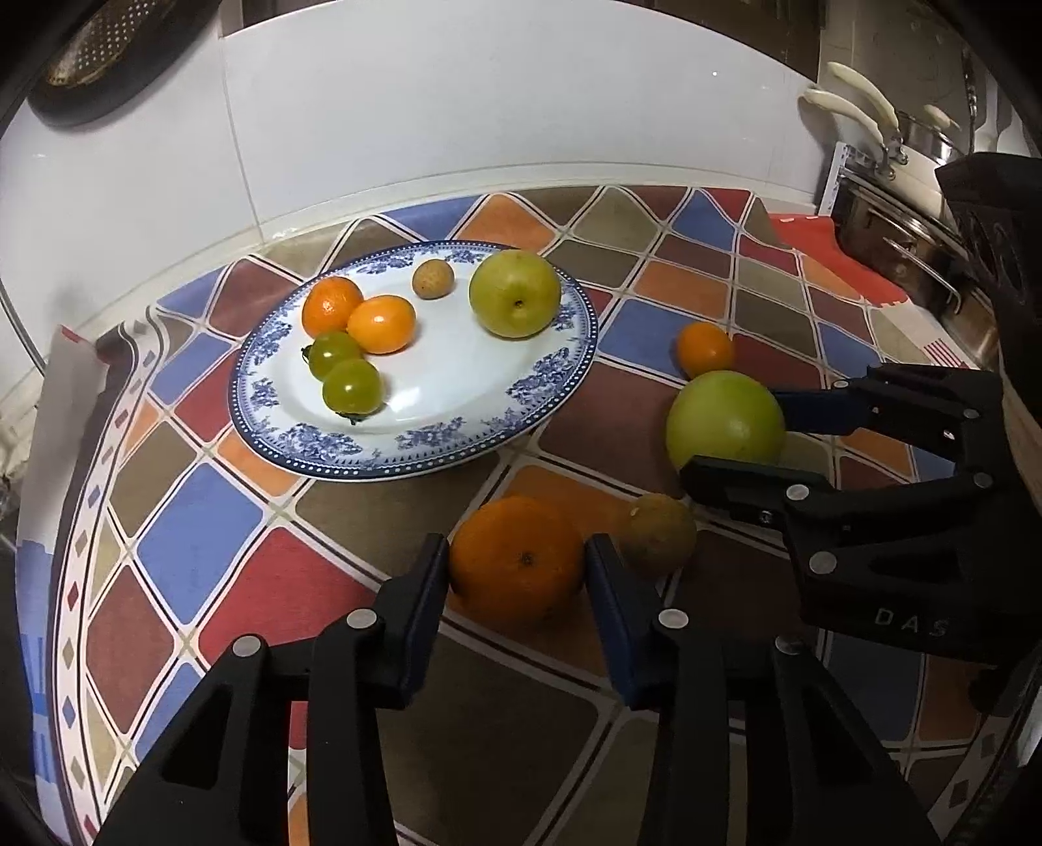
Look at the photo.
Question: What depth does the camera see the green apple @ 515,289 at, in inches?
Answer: The camera is 7.4 inches from the green apple @ 515,289.

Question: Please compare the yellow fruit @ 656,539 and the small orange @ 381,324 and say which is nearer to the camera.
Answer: The yellow fruit sits closer.

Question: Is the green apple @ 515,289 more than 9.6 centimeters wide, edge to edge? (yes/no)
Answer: no

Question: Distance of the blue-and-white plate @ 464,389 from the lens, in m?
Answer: About 0.192 meters from the camera.

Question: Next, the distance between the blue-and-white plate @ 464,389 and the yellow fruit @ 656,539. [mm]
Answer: It comes to 115 millimeters.

